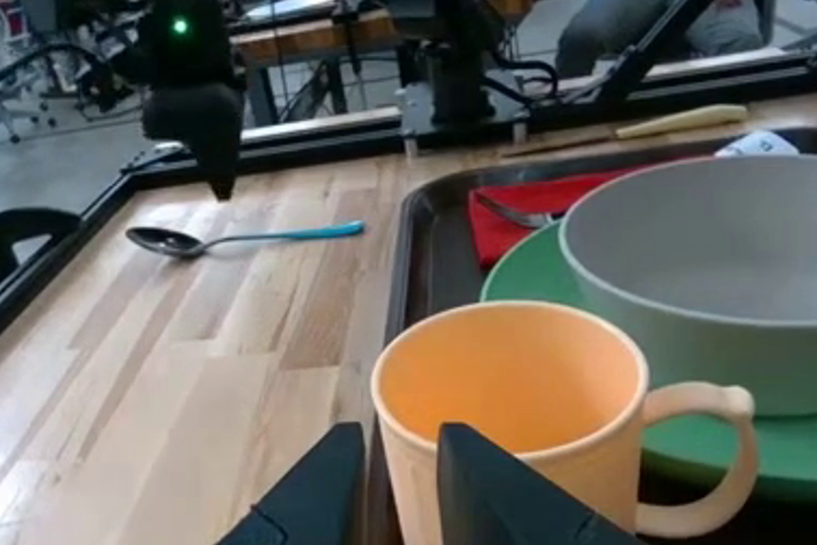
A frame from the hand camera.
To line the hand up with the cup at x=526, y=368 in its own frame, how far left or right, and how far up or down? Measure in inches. right: 2.2, down: 1.6
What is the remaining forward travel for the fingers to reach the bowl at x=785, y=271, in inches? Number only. 10.2
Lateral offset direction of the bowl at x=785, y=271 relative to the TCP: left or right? right
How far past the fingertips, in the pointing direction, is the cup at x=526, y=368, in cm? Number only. 13.9
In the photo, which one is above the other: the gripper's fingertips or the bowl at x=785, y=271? the bowl at x=785, y=271
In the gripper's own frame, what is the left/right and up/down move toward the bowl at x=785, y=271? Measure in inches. right: 8.6, down: 1.4
